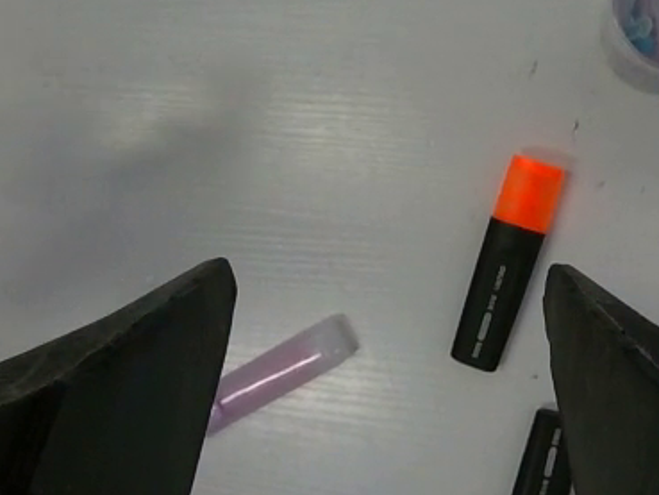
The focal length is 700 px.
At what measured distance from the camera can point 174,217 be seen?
0.40 metres

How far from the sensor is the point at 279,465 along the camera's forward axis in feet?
1.27

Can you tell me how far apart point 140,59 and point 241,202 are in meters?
0.10

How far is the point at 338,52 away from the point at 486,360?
17.3 cm

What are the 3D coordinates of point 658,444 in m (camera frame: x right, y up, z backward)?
(0.037, -0.022, -0.076)

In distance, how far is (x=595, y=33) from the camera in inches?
12.70

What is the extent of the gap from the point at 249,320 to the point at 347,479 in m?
0.10

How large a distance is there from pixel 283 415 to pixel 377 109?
16.9 cm

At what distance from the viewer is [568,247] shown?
1.096 ft

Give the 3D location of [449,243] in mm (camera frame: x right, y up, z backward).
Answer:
(61, 2, -351)

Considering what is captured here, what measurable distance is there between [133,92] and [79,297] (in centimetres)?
12.0

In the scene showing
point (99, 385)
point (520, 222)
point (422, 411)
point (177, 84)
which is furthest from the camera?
point (177, 84)

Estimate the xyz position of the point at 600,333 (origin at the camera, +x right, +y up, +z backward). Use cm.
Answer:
(3.9, -1.3, -9.9)

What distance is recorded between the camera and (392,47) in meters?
0.35

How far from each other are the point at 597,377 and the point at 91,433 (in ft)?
0.23

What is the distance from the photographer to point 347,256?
1.206 feet

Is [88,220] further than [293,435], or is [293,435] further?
[88,220]

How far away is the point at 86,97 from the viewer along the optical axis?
407mm

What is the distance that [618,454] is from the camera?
0.300 ft

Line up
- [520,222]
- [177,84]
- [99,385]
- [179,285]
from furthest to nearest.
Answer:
[177,84] > [520,222] > [179,285] > [99,385]

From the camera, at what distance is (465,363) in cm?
34.2

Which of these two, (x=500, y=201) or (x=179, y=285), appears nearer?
(x=179, y=285)

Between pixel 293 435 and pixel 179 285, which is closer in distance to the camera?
pixel 179 285
